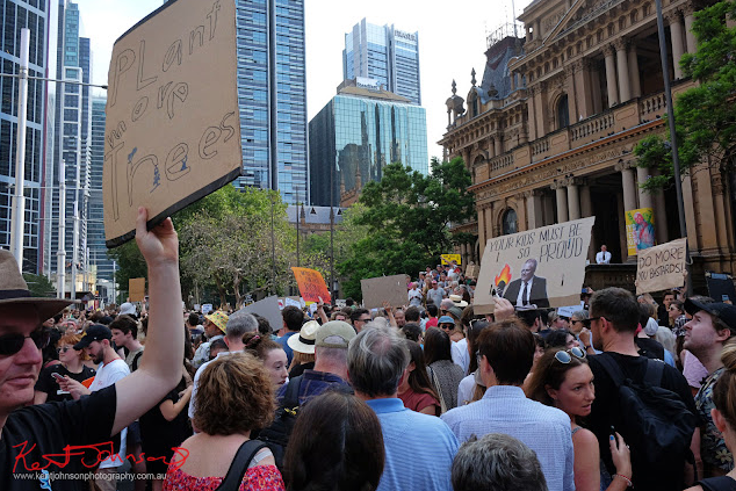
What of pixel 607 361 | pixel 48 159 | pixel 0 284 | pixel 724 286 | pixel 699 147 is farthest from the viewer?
pixel 48 159

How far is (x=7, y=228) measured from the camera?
65937 millimetres

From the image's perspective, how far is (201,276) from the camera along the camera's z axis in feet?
154

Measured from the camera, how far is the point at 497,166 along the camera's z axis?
33000 millimetres

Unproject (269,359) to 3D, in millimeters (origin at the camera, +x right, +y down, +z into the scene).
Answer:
(-829, 961, 4715)

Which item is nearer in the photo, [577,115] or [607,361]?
[607,361]

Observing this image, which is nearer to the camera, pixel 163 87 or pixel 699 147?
pixel 163 87

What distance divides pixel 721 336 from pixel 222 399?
379cm

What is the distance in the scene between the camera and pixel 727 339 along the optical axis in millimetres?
4324

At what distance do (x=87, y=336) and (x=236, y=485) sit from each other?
453cm

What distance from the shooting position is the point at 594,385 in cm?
360

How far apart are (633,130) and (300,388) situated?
76.0 ft

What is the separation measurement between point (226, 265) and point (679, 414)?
45.2 m

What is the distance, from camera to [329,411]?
223 cm

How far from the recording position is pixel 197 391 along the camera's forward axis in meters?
2.99

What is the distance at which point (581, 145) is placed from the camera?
26188 millimetres

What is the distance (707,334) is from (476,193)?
30673 millimetres

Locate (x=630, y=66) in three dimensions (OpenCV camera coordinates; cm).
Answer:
(1294, -880, 2745)

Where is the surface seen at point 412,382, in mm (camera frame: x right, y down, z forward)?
(375, 1149, 4680)

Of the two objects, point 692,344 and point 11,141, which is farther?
point 11,141

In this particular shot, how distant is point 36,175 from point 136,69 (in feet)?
222

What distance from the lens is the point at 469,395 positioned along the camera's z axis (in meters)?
4.82

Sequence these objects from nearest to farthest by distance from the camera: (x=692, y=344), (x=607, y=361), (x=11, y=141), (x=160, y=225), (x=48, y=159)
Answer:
(x=160, y=225), (x=607, y=361), (x=692, y=344), (x=11, y=141), (x=48, y=159)
